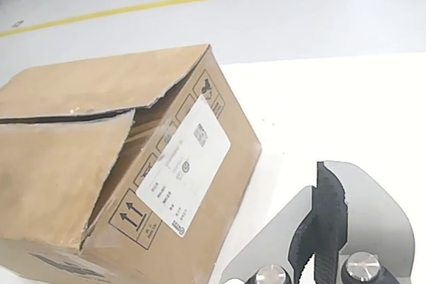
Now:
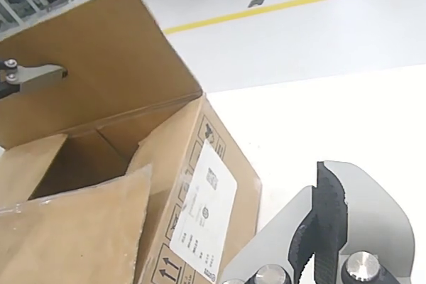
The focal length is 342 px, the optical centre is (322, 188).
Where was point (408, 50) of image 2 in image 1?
[425, 39]
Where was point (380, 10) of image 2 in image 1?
out of view
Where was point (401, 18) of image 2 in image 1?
[419, 5]
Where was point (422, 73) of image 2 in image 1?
out of view
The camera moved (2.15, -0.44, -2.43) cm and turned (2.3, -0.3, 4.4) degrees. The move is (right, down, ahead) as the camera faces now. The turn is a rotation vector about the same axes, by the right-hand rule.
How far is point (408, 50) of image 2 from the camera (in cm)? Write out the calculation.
Match in image 1: (425, 39)
Lens distortion: small
Corrected for the turn = (425, 39) rotated by (-2.3, 0.3, -4.4) degrees = (414, 47)
Parallax in x = 414 − 408 = 6 px, too small to triangulate
Estimated depth ≈ 160.1 cm
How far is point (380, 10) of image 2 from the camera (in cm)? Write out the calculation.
Match in image 1: out of view, so can't triangulate
Estimated depth ≈ 189.3 cm
